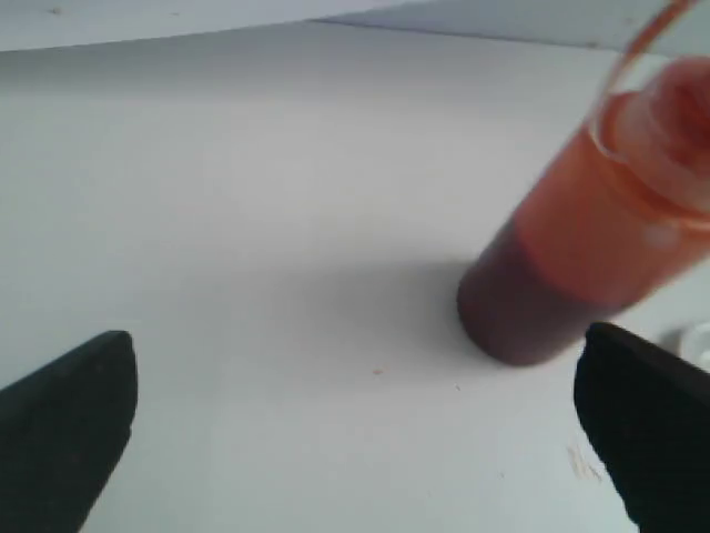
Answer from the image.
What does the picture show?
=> A reddish bottle with a dark lower part stands on a pale surface, with two dark gripper fingers at the lower edges of the view.
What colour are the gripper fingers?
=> The gripper fingers are black.
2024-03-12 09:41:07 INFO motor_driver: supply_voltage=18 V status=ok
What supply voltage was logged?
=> The logged supply voltage was 18 V.
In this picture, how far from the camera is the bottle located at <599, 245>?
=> 19.9 cm.
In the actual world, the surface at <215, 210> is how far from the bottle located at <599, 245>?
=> 21.7 cm.
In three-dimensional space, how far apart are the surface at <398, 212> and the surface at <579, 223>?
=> 16.1 cm.
